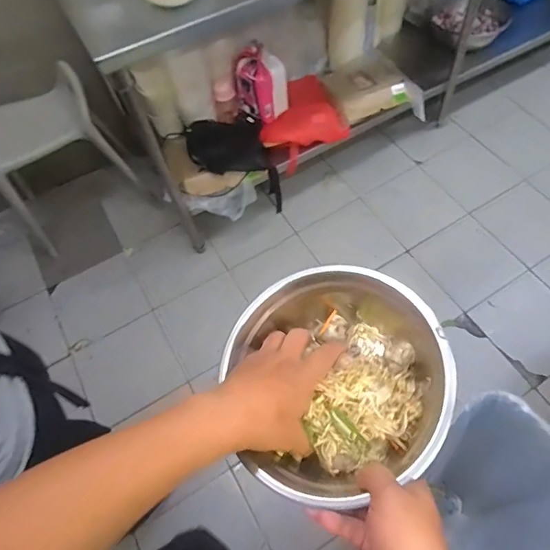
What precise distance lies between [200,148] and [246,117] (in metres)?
0.317

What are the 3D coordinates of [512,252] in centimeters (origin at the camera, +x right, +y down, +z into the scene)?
(90.9, -8.7, 165.3)

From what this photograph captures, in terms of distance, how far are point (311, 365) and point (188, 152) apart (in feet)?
4.146

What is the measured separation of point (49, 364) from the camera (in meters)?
1.600

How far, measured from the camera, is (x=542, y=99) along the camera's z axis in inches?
80.54

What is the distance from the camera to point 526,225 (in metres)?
1.725

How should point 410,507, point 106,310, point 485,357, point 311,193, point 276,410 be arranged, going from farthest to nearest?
point 311,193 > point 106,310 > point 485,357 > point 276,410 > point 410,507

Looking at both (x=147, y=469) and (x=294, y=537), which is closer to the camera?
(x=147, y=469)

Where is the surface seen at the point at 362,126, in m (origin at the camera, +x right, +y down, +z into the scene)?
(0.346, -0.585, 1.709)

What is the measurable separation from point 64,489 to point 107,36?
1275 millimetres

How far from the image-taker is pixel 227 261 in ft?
5.857

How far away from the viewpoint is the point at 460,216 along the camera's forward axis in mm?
1766

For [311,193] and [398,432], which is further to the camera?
[311,193]

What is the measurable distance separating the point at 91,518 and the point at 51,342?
1465 millimetres

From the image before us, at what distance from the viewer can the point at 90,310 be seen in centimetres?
165.4

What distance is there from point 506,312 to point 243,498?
1075 mm

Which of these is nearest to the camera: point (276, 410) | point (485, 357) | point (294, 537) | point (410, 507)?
point (410, 507)

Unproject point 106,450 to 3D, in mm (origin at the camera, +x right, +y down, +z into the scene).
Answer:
(-131, 137, 360)

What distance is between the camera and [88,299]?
5.473ft

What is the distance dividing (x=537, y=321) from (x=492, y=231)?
0.393 m

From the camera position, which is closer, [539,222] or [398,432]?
[398,432]

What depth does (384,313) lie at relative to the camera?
2.191 ft

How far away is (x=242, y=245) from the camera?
178.1 centimetres
